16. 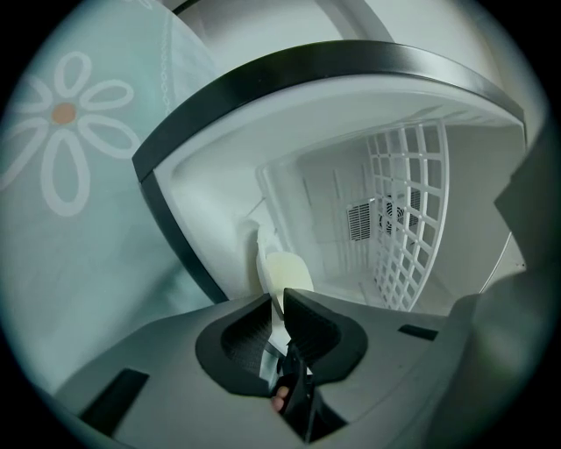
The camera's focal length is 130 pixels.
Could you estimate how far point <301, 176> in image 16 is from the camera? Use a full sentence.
Point <301, 176> in image 16 has a depth from the camera of 23.9 centimetres.
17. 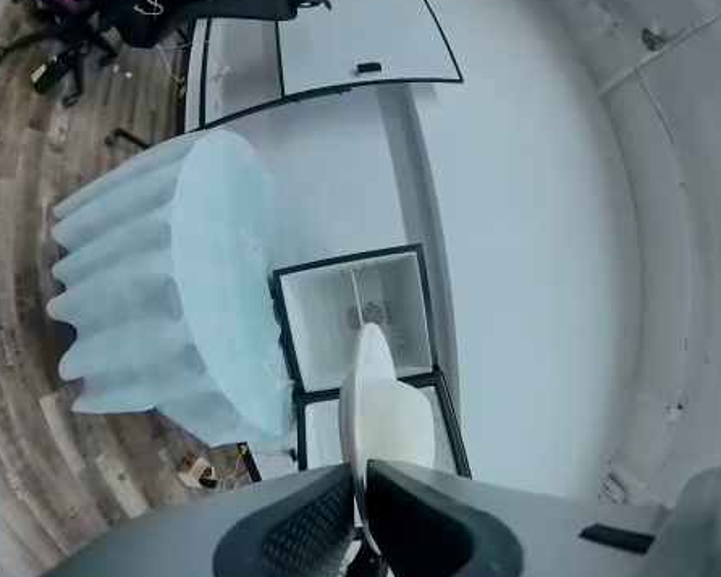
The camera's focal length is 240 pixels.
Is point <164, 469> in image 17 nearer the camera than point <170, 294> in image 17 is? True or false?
false
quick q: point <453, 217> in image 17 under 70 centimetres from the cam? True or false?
false
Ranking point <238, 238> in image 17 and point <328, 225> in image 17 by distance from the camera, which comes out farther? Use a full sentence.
Comparing point <238, 238> in image 17 with point <328, 225> in image 17, the object at greater depth is point <328, 225> in image 17.
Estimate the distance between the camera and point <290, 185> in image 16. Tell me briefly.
The depth of point <290, 185> in image 16 is 24.8 centimetres.
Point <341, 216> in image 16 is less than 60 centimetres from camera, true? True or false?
true
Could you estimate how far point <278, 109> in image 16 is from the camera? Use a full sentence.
The distance between the lens and point <278, 109> in image 16 is 4.5 centimetres.
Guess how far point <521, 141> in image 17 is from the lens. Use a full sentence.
From the lens, point <521, 141> in image 17 is about 117.8 centimetres away.
